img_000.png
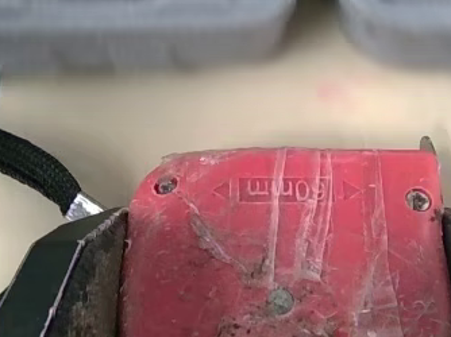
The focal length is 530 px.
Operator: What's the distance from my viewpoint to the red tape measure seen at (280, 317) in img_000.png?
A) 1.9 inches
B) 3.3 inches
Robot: B) 3.3 inches
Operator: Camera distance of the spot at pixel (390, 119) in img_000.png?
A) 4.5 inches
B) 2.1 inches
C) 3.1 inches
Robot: A) 4.5 inches
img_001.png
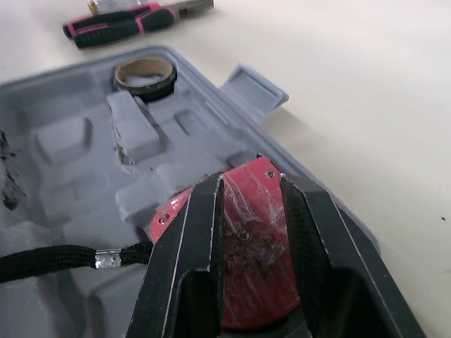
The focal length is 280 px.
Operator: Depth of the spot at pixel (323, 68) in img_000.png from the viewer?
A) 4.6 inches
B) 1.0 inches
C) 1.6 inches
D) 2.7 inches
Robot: A) 4.6 inches
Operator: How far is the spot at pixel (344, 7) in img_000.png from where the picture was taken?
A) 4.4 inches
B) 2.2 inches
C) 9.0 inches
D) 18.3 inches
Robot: A) 4.4 inches
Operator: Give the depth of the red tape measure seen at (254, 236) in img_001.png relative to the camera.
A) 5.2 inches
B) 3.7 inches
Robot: B) 3.7 inches
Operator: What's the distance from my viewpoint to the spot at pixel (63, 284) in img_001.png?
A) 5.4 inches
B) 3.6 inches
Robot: B) 3.6 inches
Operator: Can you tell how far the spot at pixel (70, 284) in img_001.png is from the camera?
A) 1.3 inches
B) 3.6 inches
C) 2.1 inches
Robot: B) 3.6 inches
